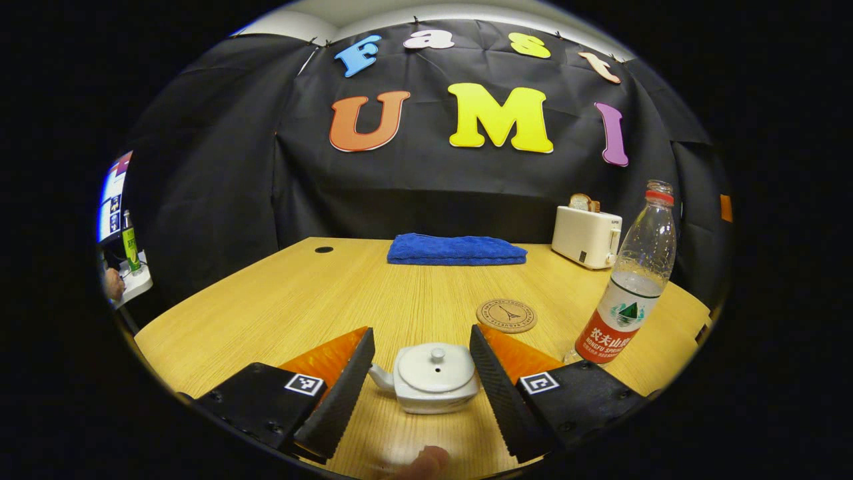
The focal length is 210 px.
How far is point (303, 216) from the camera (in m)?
0.72
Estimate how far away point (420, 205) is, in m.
0.65
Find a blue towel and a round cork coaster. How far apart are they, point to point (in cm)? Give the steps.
Blue towel: at (416, 249), depth ~ 49.9 cm
Round cork coaster: at (508, 315), depth ~ 26.9 cm
Offset in the image plane ~ 17.0 cm
Depth offset = 49.9 - 26.9 = 23.0 cm
Straight-line distance = sqrt(offset in the image plane**2 + depth offset**2) = sqrt(17.0**2 + 23.0**2) = 28.6 cm
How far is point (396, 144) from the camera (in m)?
0.62
